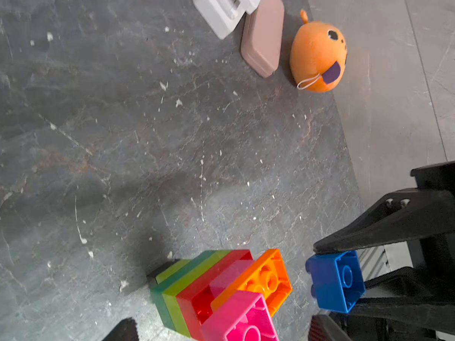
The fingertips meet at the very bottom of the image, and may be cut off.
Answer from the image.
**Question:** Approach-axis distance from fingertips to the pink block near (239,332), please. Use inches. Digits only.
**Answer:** 0.7

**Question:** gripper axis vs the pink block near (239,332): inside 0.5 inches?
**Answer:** No.

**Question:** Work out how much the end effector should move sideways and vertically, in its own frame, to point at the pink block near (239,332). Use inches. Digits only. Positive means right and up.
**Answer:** (0.3, -0.9)

